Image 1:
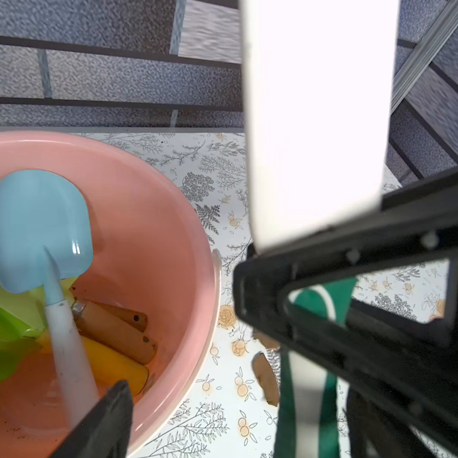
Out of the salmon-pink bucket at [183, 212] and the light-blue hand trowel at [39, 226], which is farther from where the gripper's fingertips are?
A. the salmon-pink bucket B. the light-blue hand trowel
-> B. the light-blue hand trowel
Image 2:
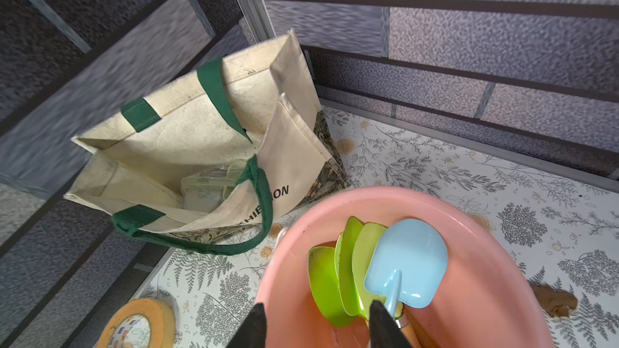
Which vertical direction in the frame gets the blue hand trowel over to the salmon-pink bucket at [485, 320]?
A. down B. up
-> A. down
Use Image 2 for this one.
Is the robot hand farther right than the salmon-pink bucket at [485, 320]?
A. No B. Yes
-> A. No
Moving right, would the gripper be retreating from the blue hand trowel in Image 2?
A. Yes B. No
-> B. No
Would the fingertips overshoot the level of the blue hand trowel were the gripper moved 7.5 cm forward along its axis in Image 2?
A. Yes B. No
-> B. No
